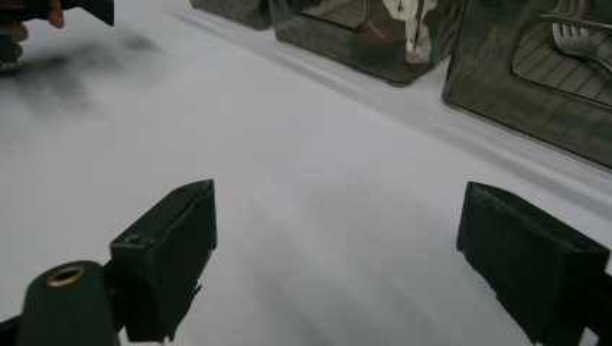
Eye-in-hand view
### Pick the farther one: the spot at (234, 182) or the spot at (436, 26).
Looks like the spot at (436, 26).

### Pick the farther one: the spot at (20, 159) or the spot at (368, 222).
Looks like the spot at (20, 159).

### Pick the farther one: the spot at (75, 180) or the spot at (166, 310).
Looks like the spot at (75, 180).

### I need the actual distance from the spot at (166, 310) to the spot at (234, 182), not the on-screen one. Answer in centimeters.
My estimate is 11.5cm.

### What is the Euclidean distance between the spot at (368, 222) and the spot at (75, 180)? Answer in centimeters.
Looks like 18.0cm.

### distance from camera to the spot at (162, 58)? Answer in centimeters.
Around 30.5cm.

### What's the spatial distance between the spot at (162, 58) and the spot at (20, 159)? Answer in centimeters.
approx 14.7cm

